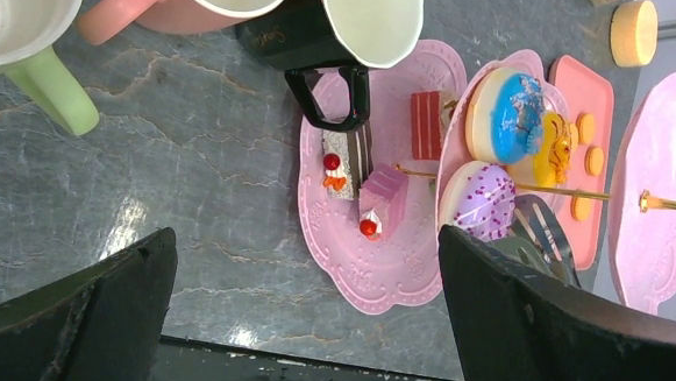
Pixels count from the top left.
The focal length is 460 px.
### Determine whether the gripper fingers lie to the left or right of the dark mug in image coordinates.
Left

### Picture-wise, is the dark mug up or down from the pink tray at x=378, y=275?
Up

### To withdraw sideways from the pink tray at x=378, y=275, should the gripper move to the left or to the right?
Left

